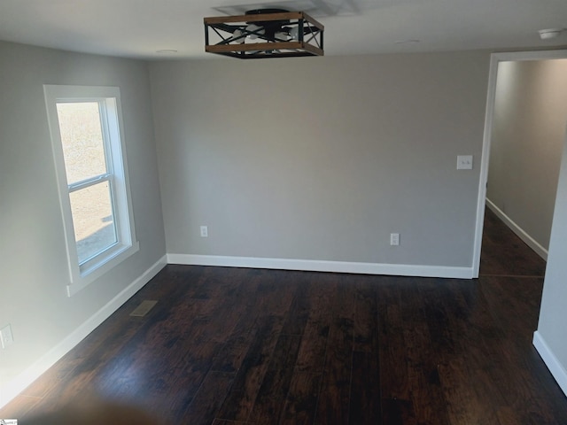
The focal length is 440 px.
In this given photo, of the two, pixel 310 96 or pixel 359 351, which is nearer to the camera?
pixel 359 351

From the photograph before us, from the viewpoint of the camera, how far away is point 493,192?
6.56m

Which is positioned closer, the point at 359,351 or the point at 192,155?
the point at 359,351

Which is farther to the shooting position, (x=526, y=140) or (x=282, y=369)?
(x=526, y=140)

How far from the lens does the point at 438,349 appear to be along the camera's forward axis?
3.18 metres

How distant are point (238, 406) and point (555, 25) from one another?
9.09ft

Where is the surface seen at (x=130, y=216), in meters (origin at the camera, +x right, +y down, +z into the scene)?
(-1.43, 0.04, 4.09)

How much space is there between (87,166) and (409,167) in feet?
9.44

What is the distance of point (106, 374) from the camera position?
2.97 metres

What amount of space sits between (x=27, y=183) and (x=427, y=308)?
322 centimetres

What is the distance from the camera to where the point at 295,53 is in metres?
2.10

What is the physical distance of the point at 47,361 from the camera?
303 cm

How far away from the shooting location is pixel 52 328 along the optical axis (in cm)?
310

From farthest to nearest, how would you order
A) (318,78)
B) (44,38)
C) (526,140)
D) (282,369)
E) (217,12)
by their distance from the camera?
(526,140) → (318,78) → (282,369) → (44,38) → (217,12)

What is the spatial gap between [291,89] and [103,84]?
1.67 m

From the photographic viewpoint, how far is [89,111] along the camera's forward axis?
3604mm

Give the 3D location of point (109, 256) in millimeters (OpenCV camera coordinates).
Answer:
(-1528, 385, 3832)

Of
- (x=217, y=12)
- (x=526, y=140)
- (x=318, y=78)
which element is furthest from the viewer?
(x=526, y=140)

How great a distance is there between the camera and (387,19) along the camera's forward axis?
2055mm

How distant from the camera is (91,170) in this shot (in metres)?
3.67

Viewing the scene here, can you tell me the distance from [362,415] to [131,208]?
8.95 ft

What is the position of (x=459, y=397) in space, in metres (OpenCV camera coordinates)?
(1.08, 1.14, 2.67)

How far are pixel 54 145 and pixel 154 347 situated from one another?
1.62m
